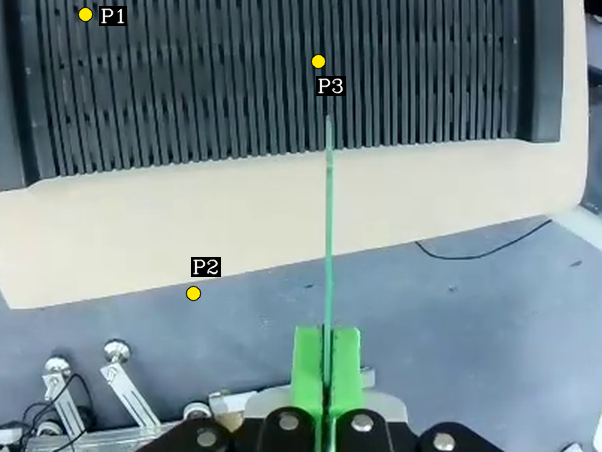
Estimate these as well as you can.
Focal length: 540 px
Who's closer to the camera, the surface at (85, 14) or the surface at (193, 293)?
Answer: surface at (85, 14)
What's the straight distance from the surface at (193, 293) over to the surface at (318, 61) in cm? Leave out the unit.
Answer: 114.7
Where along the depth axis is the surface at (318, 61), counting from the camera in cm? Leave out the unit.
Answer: 40.9
